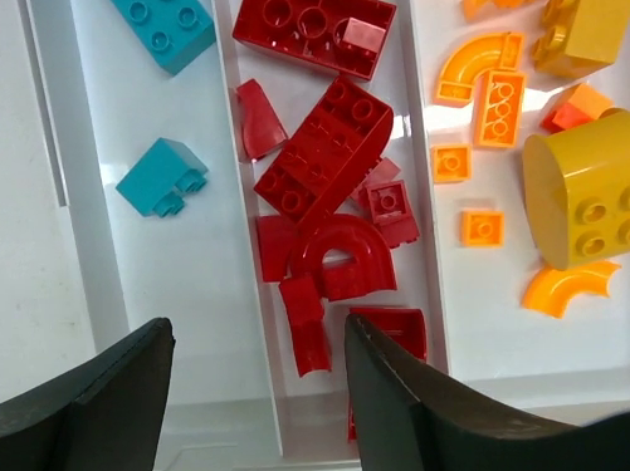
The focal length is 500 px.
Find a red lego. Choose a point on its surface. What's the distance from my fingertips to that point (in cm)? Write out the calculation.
Where the fingertips would meet: at (258, 326), depth ≈ 14.9 cm
Red lego: at (296, 16), depth ≈ 21.2 cm
Ahead = object depth − fingertip depth = 21.2 − 14.9 = 6.3 cm
Right of the fingertips ≈ 1.4 cm
Down from the fingertips ≈ -12.5 cm
Total distance = √(ahead² + right² + down²) = √(6.3² + 1.4² + (-12.5)²) = 14.1 cm
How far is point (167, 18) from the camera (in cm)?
22.0
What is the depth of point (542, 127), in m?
0.223
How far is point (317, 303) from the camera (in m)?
0.224
